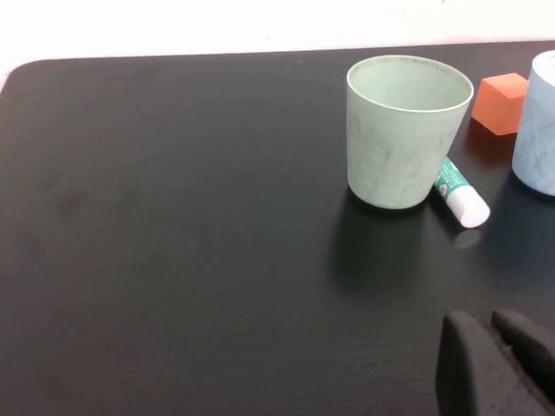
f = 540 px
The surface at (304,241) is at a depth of 14.0 in.
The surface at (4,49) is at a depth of 22.2 in.
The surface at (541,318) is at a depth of 12.2 in.
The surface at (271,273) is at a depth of 13.1 in.
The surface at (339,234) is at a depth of 14.3 in.
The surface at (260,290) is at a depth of 12.6 in.
